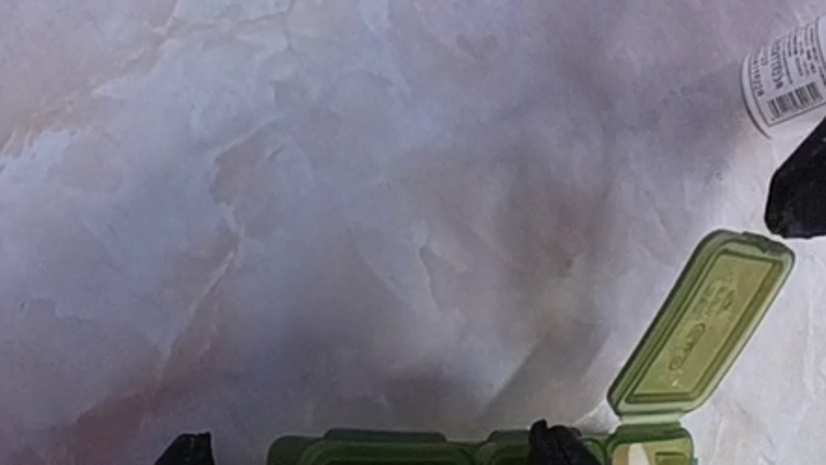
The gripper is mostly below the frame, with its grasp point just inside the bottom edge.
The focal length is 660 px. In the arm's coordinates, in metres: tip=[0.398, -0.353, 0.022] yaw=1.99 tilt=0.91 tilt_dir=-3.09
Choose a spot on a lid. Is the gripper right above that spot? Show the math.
Lid: pixel (735, 274)
Going straight down, the gripper lands at: (371, 462)
Error right in the image ≈ 0.060 m
Error up in the image ≈ 0.026 m
Image right, in the arm's axes = (cos(yaw), sin(yaw)) = (cos(1.99), sin(1.99)) = (-0.407, 0.913)
Image up, in the arm's axes = (-sin(yaw), cos(yaw)) = (-0.913, -0.407)
Move = error right × image right + error up × image up = 0.060 × (-0.407, 0.913) + 0.026 × (-0.913, -0.407) = (-0.048, 0.044) m
New position = tip + move = (0.398, -0.353) + (-0.048, 0.044) = (0.350, -0.309) m
Distance to move = √((-0.048)² + 0.044²) = 0.065 m
Lined up (within 0.02 m)? 0.065 ≥ 0.02, so no
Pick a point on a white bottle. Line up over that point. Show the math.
White bottle: pixel (793, 80)
Going straight down, the gripper lands at: (371, 462)
Error right in the image ≈ 0.151 m
Error up in the image ≈ 0.094 m
Image right, in the arm's axes = (cos(yaw), sin(yaw)) = (cos(1.99), sin(1.99)) = (-0.407, 0.913)
Image up, in the arm's axes = (-sin(yaw), cos(yaw)) = (-0.913, -0.407)
Move = error right × image right + error up × image up = 0.151 × (-0.407, 0.913) + 0.094 × (-0.913, -0.407) = (-0.147, 0.100) m
New position = tip + move = (0.398, -0.353) + (-0.147, 0.100) = (0.251, -0.253) m
Distance to move = √((-0.147)² + 0.100²) = 0.178 m
Already lined up (within 0.02 m)? 0.178 ≥ 0.02, so no
